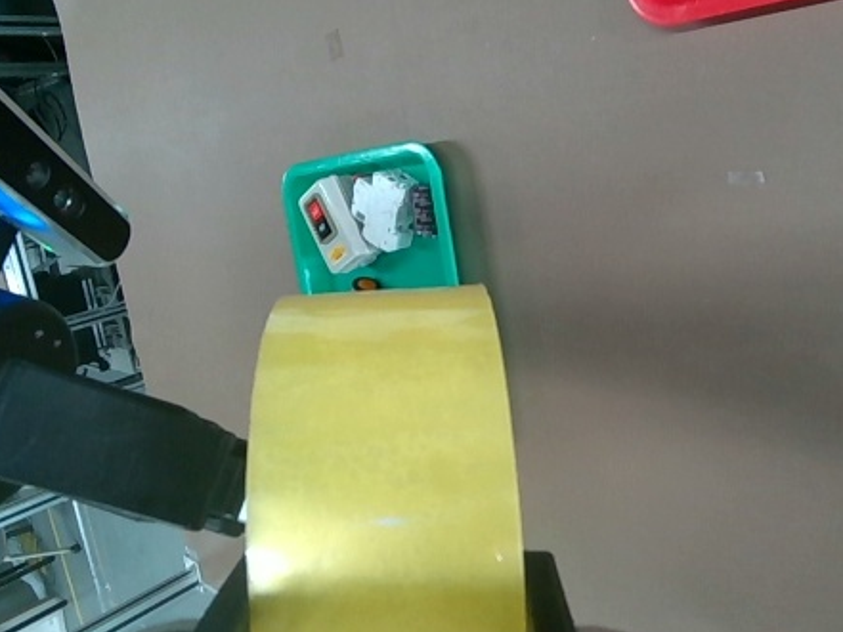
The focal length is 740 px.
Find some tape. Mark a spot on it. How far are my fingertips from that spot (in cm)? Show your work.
Where the fingertips would meet: at (405, 589), depth ~ 16.4 cm
Tape: at (387, 589), depth ~ 13.0 cm
Forward = object depth - fingertip depth = 13.0 - 16.4 = -3.4 cm
Right of the fingertips ~ -0.1 cm
Down from the fingertips ~ -1.2 cm
Total distance = sqrt(forward**2 + right**2 + down**2) = sqrt((-3.4)**2 + (-0.1)**2 + (-1.2)**2) = 3.6 cm
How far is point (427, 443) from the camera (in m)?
0.137
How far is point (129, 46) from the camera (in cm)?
111.9
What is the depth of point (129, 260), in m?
1.312
